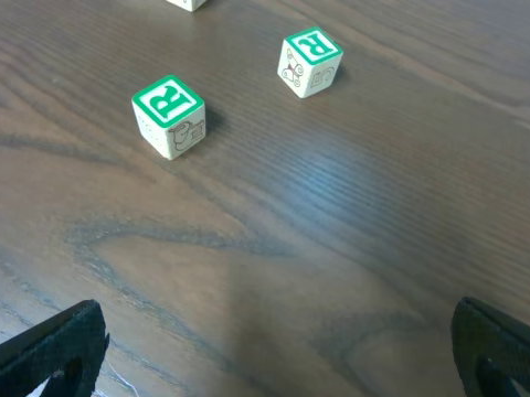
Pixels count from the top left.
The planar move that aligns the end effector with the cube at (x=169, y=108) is 5.7 centimetres to the left and 3.4 centimetres up.
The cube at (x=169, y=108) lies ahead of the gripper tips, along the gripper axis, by 12.4 centimetres.
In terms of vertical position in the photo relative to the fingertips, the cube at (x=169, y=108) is further up.
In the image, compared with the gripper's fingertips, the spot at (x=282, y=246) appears higher.
